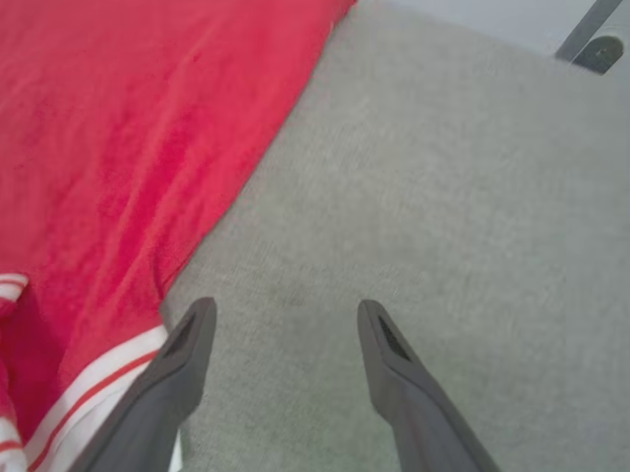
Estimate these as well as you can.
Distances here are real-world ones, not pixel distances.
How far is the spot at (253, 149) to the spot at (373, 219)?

approx. 85 millimeters

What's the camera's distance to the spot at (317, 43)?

approx. 268 millimeters

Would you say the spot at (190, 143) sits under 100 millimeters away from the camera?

no

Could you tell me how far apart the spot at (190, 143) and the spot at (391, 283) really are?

approx. 147 millimeters

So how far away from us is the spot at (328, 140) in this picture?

approx. 236 millimeters

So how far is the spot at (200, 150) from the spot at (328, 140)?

approx. 81 millimeters

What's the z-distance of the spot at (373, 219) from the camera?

approx. 219 millimeters

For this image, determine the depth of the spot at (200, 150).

approx. 218 millimeters

